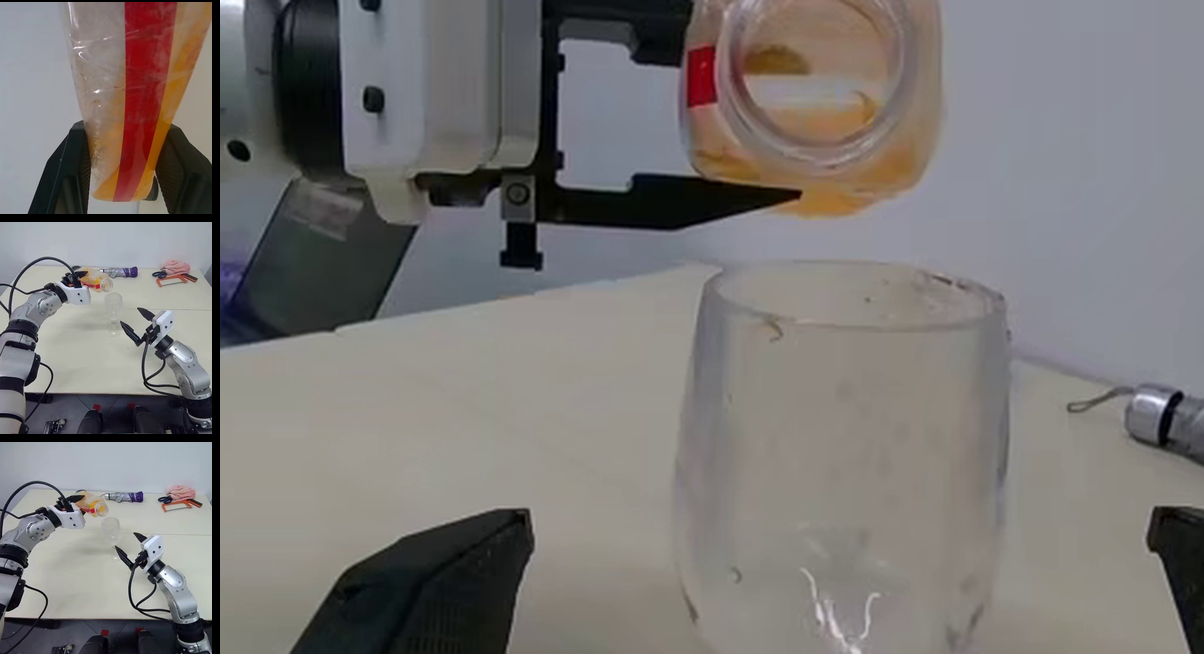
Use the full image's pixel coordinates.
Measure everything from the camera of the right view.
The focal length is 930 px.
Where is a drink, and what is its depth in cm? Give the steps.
Pixel: (831, 167)
Edge pixels: (681, 86), (942, 86)
Span in the image = 942 - 681 = 261 px
Physical span: about 6.1 cm
Depth = focal length * physical span / span in the image = 930 * 6.1 / 261 = 21.7 cm
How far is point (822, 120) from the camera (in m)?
0.214
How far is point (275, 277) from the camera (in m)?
1.084
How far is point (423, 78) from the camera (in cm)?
20.4
